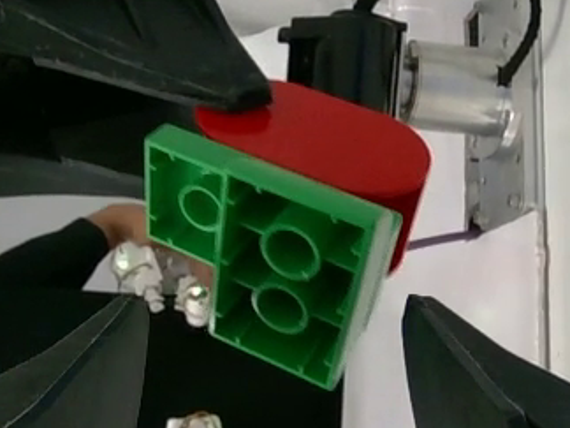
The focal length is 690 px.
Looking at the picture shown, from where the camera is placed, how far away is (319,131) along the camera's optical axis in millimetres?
175

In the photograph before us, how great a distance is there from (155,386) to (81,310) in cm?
17.2

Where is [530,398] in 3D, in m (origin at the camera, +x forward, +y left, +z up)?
(0.086, -0.030, -0.023)

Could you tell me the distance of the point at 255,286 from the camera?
14.9 cm

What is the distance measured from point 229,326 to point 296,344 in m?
0.016

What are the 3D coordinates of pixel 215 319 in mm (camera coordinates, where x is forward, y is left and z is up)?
(158, 16, -24)

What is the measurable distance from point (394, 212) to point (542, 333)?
329mm

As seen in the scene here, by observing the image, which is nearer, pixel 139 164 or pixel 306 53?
pixel 139 164

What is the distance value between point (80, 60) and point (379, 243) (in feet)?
0.337

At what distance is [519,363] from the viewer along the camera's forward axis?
0.100 meters

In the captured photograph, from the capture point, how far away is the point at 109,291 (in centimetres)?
123.0

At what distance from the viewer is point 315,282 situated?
5.79 inches

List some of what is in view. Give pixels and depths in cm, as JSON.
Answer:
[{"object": "green brick", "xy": [273, 254], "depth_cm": 14.2}]

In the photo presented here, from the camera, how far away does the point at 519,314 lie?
0.470m

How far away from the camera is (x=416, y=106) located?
1.614ft

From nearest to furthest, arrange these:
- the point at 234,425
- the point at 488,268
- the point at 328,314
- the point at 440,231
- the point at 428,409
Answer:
the point at 428,409, the point at 328,314, the point at 488,268, the point at 440,231, the point at 234,425

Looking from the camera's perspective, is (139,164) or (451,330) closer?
(451,330)

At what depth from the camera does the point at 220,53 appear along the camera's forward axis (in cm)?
18.9
